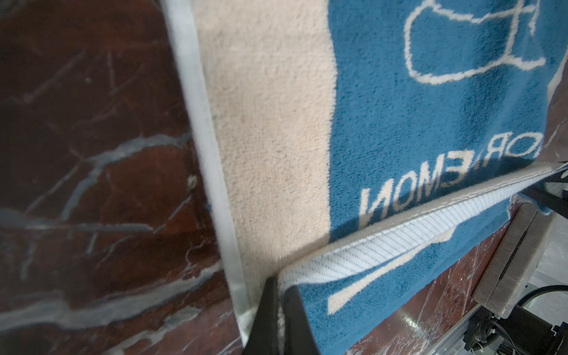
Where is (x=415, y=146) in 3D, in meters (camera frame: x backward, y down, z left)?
(-0.107, -0.015, -0.072)

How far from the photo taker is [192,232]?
0.260 ft

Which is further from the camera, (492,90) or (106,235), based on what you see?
(492,90)

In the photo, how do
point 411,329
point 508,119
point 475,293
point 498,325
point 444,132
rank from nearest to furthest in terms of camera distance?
point 444,132 → point 508,119 → point 411,329 → point 475,293 → point 498,325

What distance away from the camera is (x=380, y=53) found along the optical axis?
0.080 metres

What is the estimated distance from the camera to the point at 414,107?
97 mm

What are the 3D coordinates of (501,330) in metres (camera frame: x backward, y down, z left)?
(-0.356, 0.258, -0.390)

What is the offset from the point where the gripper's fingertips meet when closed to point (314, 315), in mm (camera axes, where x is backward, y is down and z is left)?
(-31, 31, -20)

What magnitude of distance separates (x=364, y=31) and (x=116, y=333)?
142mm

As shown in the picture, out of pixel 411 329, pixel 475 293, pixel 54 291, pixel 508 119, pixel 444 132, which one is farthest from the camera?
pixel 475 293

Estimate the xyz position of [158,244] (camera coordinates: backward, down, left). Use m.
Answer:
(-0.075, 0.024, 0.047)

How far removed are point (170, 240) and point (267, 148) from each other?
50 mm

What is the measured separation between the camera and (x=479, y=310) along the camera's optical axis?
0.346 m

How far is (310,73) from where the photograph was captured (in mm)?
71

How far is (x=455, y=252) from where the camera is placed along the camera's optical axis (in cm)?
22.7

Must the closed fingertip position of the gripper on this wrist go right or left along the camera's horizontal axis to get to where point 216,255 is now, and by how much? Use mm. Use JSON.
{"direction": "left", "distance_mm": 28}

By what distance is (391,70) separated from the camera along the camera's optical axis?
0.085 m

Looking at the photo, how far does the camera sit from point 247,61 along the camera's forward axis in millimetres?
65

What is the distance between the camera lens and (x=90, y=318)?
7.0 centimetres

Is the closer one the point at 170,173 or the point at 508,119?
the point at 170,173

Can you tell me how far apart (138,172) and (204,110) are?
0.029 m

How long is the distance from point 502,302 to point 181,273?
16.55 inches

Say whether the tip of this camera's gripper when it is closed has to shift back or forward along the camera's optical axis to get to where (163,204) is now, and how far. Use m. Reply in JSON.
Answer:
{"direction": "back", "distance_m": 0.022}

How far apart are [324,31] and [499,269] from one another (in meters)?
0.414

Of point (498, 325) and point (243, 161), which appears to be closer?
point (243, 161)

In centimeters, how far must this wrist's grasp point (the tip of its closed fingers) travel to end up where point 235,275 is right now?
2.3

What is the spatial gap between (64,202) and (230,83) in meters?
0.060
